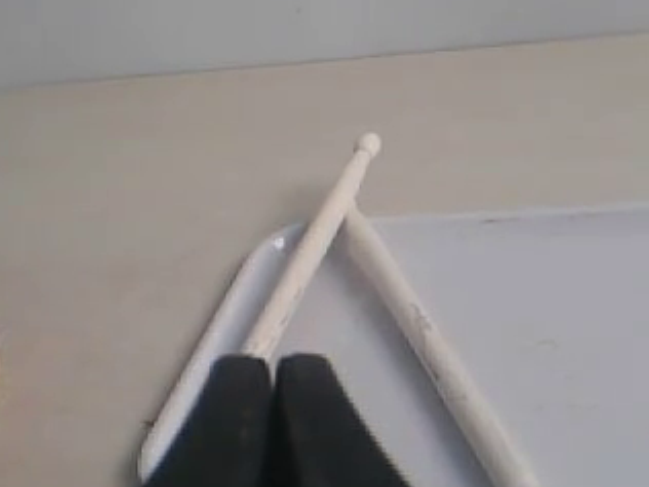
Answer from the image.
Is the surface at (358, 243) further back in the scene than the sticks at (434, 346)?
yes
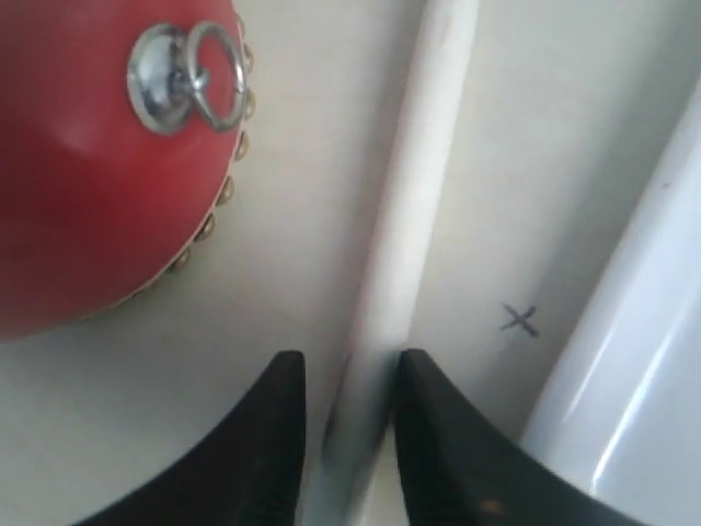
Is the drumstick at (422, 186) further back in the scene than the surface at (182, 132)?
yes
